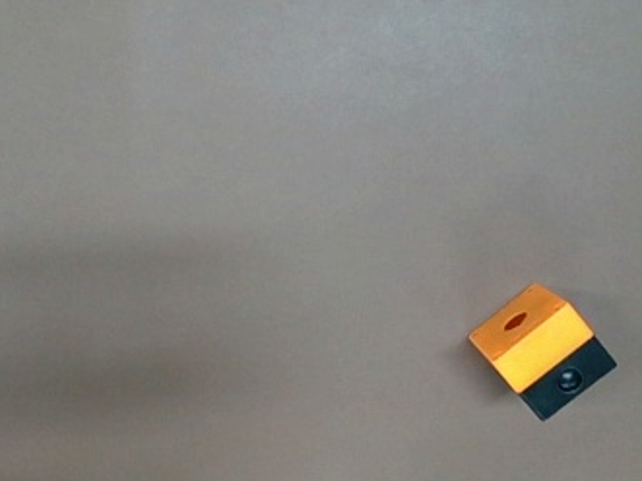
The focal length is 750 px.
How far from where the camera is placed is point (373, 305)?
0.625 meters

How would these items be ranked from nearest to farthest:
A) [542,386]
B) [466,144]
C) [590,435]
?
[542,386] → [466,144] → [590,435]

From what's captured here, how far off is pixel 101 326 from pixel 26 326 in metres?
0.064

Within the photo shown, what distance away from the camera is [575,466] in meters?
0.659

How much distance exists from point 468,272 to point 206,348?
0.738 ft

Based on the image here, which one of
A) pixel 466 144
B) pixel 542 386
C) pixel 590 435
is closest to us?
pixel 542 386

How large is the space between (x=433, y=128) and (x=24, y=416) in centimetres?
41.7

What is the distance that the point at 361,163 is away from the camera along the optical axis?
60.6 cm

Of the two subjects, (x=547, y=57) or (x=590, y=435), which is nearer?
(x=547, y=57)

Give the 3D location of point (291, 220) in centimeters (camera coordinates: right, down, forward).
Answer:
(-2.4, -1.6, 60.9)

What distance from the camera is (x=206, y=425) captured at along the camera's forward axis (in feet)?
2.070

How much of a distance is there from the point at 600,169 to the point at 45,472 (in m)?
0.529

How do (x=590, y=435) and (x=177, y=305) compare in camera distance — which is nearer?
(x=177, y=305)

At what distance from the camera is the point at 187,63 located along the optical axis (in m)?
0.586

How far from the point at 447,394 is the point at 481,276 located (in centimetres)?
10.5

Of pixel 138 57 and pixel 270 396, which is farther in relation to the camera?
pixel 270 396

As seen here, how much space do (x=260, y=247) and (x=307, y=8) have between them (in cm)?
18.6

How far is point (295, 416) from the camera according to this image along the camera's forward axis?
2.084 feet

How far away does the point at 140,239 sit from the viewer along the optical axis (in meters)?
0.604

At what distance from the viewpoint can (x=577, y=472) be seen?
2.163 feet

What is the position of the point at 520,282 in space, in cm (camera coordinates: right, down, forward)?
(16.3, 3.5, 63.0)

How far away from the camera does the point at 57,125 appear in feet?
1.923

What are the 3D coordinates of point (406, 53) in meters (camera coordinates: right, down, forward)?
(0.064, -0.142, 0.596)
